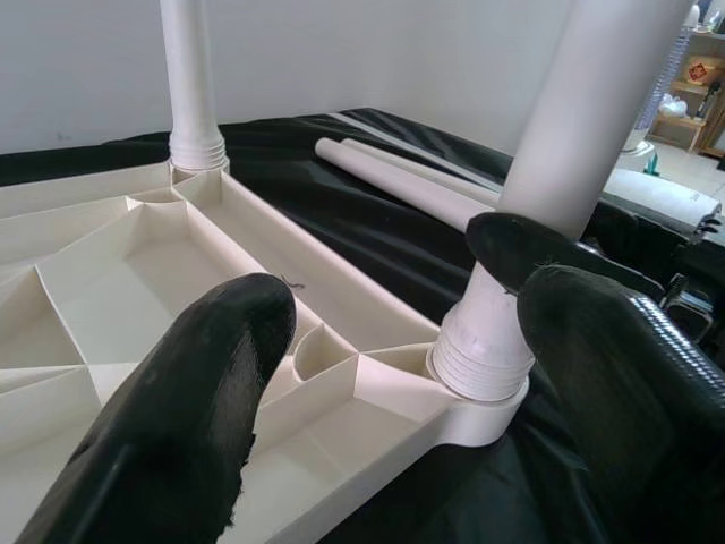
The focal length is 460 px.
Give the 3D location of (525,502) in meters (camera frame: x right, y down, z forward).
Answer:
(0.078, 0.116, 0.229)

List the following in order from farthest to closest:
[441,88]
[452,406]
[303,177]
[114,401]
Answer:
1. [441,88]
2. [303,177]
3. [452,406]
4. [114,401]

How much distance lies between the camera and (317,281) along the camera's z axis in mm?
321

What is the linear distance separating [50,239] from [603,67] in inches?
13.58

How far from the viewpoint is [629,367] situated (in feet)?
0.220

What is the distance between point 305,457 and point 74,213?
243mm

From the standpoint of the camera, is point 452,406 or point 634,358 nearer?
point 634,358

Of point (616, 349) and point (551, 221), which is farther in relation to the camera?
point (551, 221)

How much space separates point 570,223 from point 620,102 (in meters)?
0.044

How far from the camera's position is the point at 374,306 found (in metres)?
0.288

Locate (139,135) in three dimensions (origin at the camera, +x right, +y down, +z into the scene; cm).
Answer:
(-26.0, -15.3, 52.1)

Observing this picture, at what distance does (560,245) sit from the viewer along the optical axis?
0.515 feet

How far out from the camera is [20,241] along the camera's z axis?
307 mm

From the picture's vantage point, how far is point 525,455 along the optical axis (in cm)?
24.9

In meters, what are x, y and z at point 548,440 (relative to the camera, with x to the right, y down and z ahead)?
(0.101, 0.095, 0.257)

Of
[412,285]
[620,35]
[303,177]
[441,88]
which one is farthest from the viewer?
[441,88]

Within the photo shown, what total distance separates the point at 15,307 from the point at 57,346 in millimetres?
43

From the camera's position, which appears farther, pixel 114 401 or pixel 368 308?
pixel 368 308

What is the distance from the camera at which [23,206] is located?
0.326 meters

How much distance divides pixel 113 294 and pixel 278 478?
170 mm

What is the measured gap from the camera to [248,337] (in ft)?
0.250

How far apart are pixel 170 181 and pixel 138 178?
0.078 ft

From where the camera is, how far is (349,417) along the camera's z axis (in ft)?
0.787
